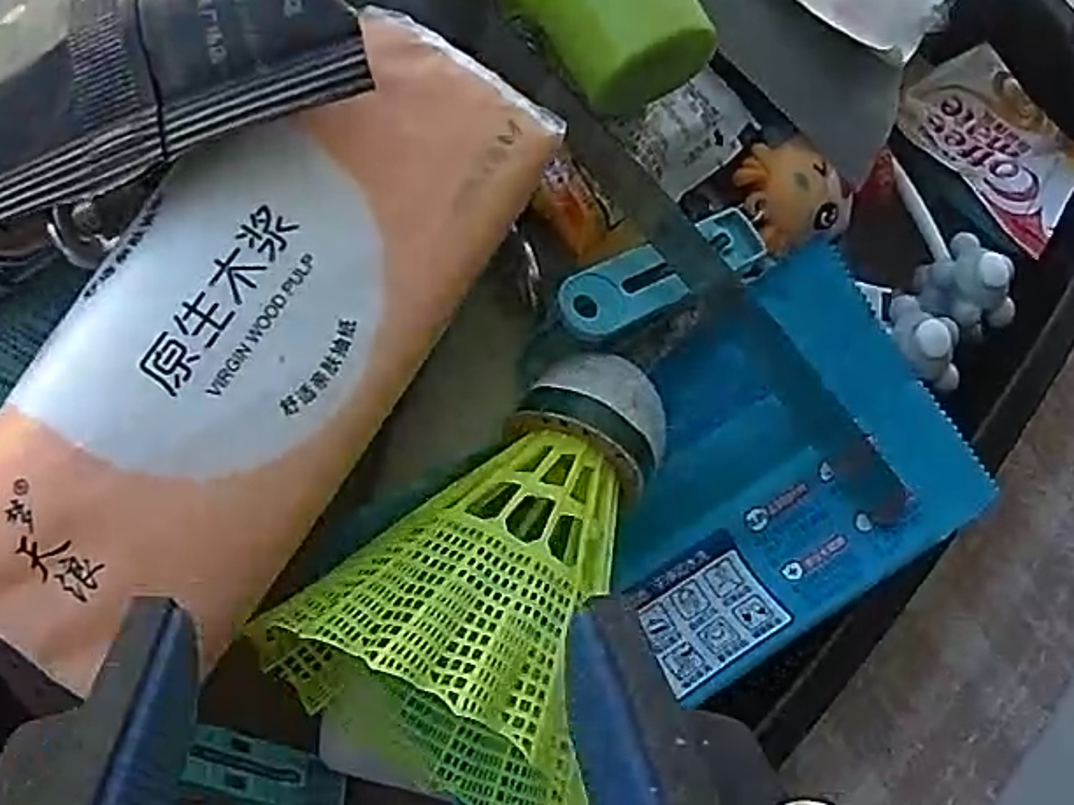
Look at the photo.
If I poke the right side of the blue toothed card at pixel (806, 453), as seen in the image, does it move closer to the peach tissue pack at pixel (227, 365)? Yes
In a 1x2 grid whose cells are indexed by decreasing x, which cell contains the peach tissue pack at pixel (227, 365), column 0 or column 1? Column 1
